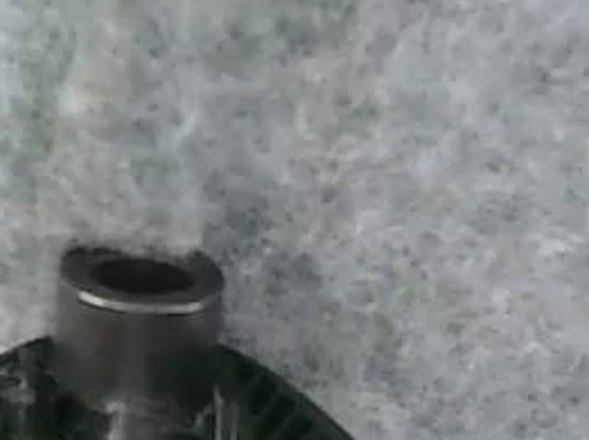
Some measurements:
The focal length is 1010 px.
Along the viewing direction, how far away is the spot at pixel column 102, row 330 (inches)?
around 4.1 in

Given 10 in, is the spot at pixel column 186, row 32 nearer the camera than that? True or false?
true

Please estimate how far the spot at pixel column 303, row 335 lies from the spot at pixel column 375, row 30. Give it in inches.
around 1.5 in

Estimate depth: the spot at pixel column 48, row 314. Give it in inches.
around 4.8 in

